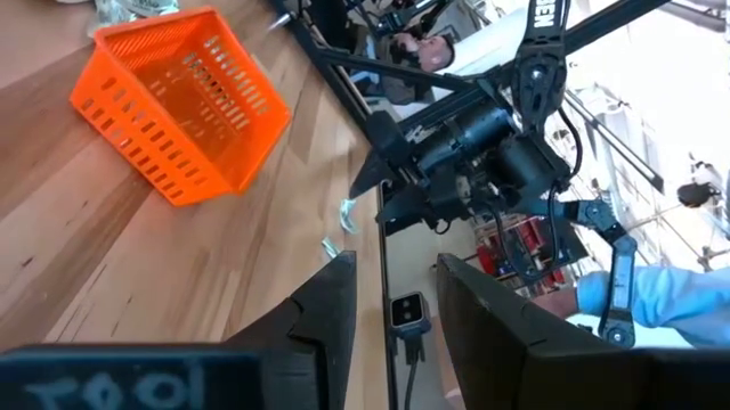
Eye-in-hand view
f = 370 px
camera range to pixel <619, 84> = 3624 mm
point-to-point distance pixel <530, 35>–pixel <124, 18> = 391 mm
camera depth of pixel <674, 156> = 3307 mm
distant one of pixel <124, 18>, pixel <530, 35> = Pixel <530, 35>
